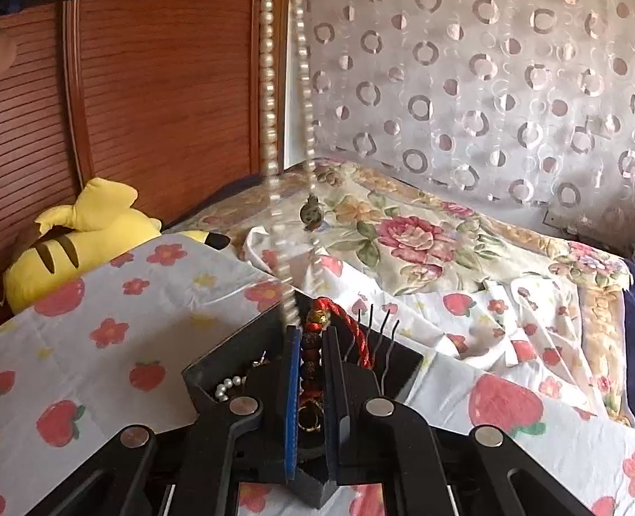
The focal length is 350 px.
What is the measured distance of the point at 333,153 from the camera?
220.1cm

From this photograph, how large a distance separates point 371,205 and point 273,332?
3.129ft

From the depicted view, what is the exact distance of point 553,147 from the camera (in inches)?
58.47

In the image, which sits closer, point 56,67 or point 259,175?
point 56,67

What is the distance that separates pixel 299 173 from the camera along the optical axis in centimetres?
134.0

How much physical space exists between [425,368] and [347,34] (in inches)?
79.93

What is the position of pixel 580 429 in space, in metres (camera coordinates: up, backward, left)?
(-0.161, -0.230, -0.247)

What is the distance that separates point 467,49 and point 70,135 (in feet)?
5.926

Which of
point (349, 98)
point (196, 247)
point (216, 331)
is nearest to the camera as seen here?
point (216, 331)

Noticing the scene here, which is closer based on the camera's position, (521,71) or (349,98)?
(521,71)

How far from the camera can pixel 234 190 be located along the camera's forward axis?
3.939 ft

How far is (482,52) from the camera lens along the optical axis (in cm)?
145.0

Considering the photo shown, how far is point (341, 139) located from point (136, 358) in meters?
2.042

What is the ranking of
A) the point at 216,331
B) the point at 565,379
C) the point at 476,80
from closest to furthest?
the point at 216,331, the point at 565,379, the point at 476,80

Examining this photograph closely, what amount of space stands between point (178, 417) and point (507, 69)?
194.9 centimetres

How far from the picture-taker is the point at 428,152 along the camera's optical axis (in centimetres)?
188.5

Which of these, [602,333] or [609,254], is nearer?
[602,333]

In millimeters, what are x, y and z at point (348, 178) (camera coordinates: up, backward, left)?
(298, -1291, -117)

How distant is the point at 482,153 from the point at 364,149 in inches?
28.56

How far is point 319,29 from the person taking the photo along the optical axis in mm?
1819

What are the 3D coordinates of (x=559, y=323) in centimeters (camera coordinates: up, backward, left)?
(-16.9, -72.0, -60.8)

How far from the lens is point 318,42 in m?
1.867

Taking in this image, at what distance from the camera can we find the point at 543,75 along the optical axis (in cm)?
133.2
